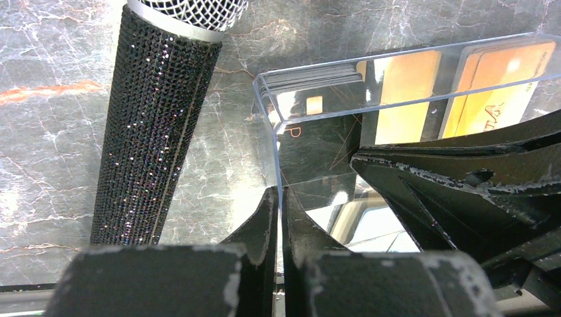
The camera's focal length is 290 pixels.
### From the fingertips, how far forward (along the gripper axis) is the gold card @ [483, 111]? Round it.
around 7 centimeters

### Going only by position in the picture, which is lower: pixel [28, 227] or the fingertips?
pixel [28, 227]

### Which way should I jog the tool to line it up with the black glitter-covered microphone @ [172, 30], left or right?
left

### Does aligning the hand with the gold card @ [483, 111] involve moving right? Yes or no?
yes

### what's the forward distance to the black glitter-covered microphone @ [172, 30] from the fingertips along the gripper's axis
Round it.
around 2 centimeters

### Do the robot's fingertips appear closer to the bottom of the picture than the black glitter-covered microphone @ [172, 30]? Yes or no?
yes

